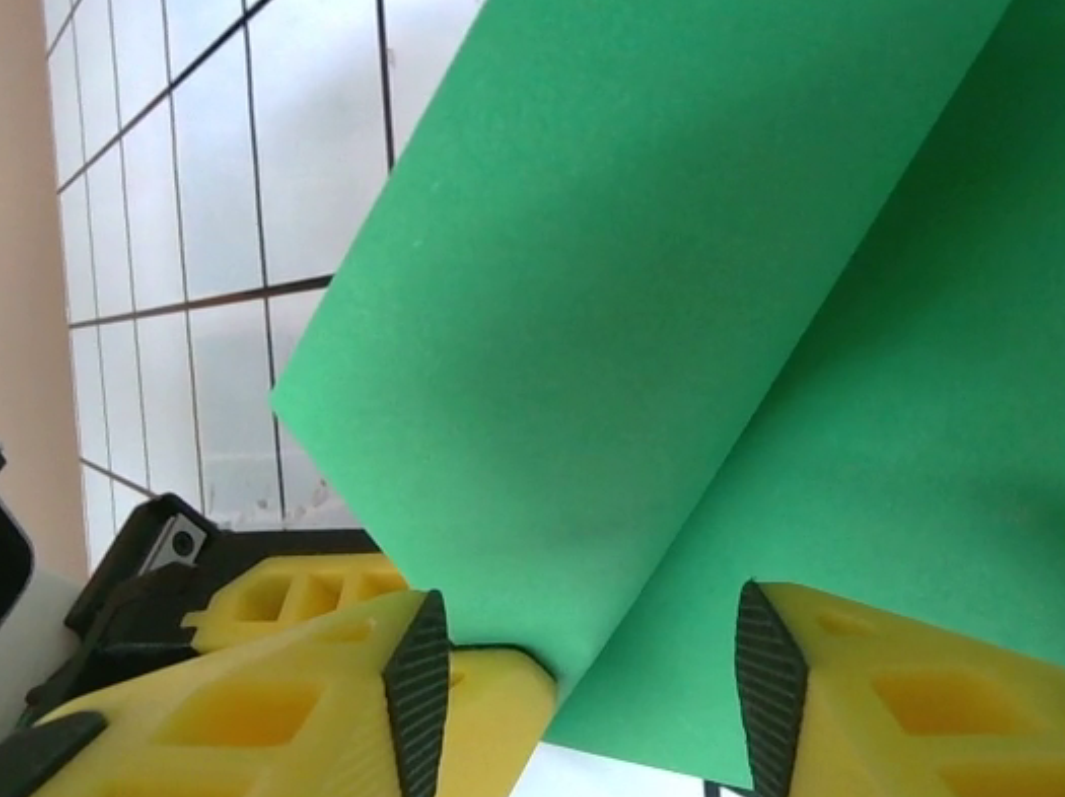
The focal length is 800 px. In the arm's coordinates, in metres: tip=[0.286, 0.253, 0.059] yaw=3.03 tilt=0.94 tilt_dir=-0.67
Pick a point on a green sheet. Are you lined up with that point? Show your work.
Green sheet: at (984, 447)
Spot straight below the gripper: (830, 544)
Offset right in the image ≈ 0.023 m
Offset up in the image ≈ 0.018 m
Image right, in the arm's axes = (cos(yaw), sin(yaw)) = (cos(3.03), sin(3.03)) = (-0.994, 0.111)
Image up, in the arm's axes = (-sin(yaw), cos(yaw)) = (-0.111, -0.994)
Move = offset right * image right + offset up * image up = 0.023 * (-0.994, 0.111) + 0.018 * (-0.111, -0.994) = (-0.025, -0.015) m
Target = tip + move = (0.286, 0.253) + (-0.025, -0.015) = (0.261, 0.238) m
Length of the move = sqrt((-0.025)^2 + (-0.015)^2) = 0.029 m
Lined up (within 0.02 m)? 0.029 >= 0.02, so no
